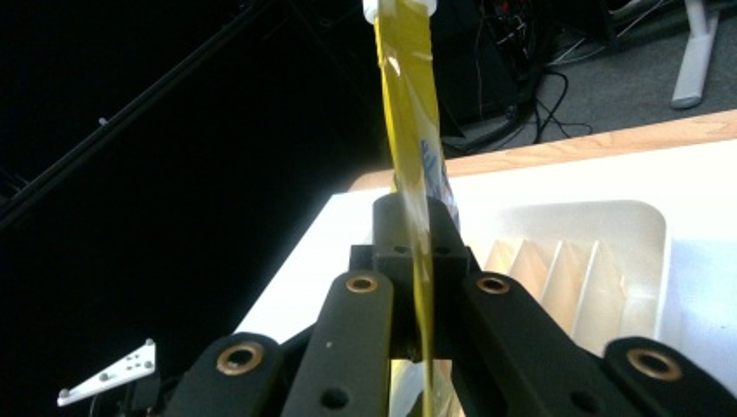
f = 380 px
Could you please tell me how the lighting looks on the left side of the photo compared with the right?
Very dark left, much brighter right.
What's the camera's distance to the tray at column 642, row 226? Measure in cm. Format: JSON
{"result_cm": 21.5}
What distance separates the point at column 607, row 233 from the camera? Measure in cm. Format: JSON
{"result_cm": 23.4}
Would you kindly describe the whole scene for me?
A black gripper holds a thin yellow item with a glossy surface above a white tabletop with a wooden edge. A pale, divided tray sits on the table to the right, and cables lie on a grey floor in the background. The left side of the view is mostly black.
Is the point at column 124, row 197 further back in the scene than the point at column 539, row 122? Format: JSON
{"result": false}
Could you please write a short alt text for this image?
A black robotic gripper holds a glossy yellow item over a white table beside a divided tray.
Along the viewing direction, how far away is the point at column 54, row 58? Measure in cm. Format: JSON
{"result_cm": 97.1}
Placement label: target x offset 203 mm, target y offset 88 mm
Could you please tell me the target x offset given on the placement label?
The target x offset is 203 mm.
